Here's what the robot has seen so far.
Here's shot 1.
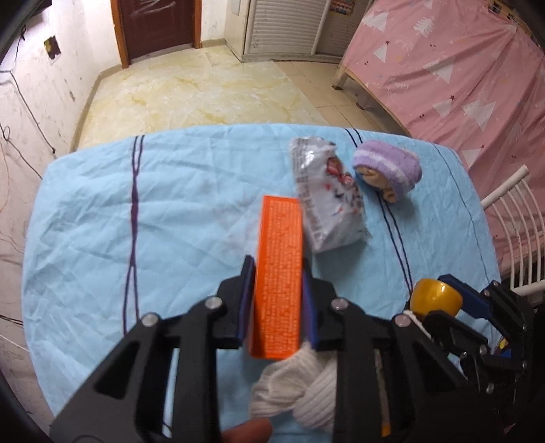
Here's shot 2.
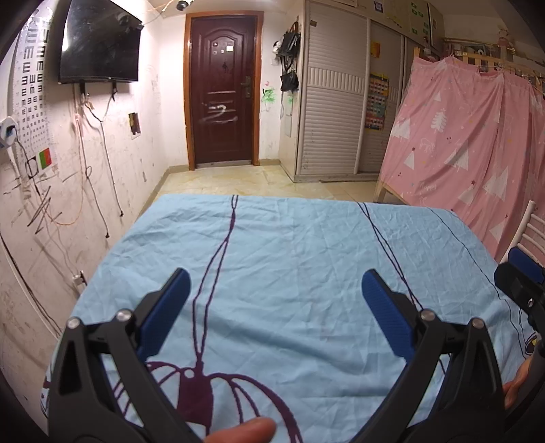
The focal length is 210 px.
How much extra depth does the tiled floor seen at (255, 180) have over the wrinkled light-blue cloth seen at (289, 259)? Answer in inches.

The gap is 78.5 inches.

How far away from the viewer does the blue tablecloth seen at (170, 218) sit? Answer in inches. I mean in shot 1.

The blue tablecloth seen at (170, 218) sits about 5.1 inches away.

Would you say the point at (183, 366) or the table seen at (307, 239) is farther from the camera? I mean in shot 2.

The table seen at (307, 239) is further.

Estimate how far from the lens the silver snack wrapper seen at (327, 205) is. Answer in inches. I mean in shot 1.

About 4.5 inches from the camera.

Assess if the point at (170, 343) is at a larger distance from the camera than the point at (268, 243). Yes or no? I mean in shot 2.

no

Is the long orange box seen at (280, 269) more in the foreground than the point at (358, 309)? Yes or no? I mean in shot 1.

no

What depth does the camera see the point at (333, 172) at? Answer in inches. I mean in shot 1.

It's about 4.7 inches away.

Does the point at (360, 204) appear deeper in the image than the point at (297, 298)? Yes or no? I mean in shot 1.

yes

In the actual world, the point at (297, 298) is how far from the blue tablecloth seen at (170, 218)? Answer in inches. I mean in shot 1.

Around 3.7 inches, point to point.

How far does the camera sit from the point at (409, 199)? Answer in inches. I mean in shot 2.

The depth is 56.9 inches.

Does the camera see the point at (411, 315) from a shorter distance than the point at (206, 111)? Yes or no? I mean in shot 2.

yes

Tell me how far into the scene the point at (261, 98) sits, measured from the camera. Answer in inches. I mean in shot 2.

The camera is 86.2 inches from the point at (261, 98).

